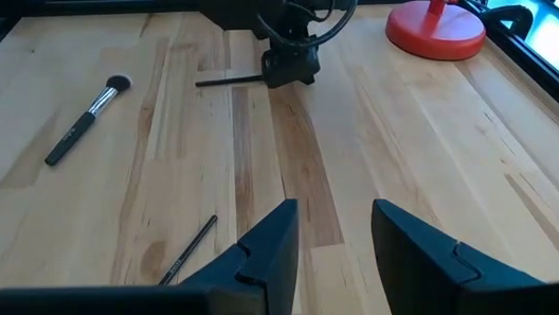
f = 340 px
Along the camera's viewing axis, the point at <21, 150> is 36.5 cm out.
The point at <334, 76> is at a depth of 44.7 cm.
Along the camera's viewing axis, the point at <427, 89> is 42.7 cm out.
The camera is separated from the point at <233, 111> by 40.2 cm.
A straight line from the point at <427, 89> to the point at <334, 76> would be 12.2 cm long.
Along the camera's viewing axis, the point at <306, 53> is 32.0 cm out.
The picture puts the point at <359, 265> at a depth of 27.1 cm.
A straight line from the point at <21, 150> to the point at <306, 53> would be 30.1 cm long.
